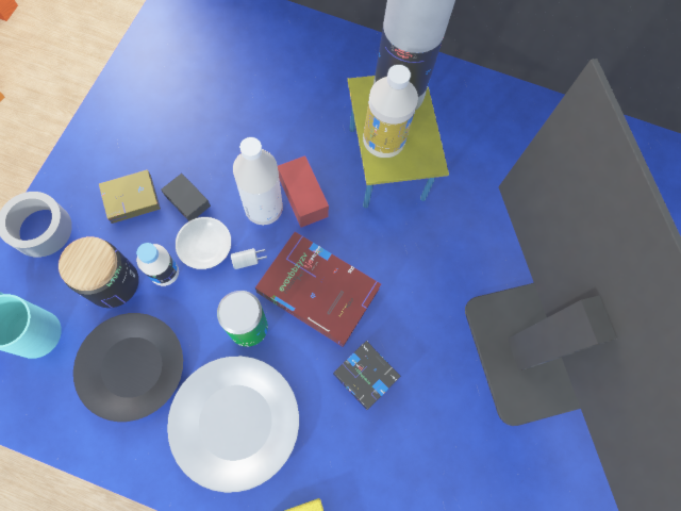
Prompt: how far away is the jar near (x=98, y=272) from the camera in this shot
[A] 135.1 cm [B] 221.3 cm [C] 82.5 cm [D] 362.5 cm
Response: [C]

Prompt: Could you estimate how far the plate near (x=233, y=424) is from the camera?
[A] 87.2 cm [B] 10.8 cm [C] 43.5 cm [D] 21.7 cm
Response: [A]

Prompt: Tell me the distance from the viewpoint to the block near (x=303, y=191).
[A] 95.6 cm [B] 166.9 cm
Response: [A]

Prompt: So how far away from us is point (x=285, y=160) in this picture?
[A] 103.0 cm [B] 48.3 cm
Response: [A]

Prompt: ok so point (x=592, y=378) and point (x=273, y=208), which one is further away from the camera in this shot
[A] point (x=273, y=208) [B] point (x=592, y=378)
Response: [A]

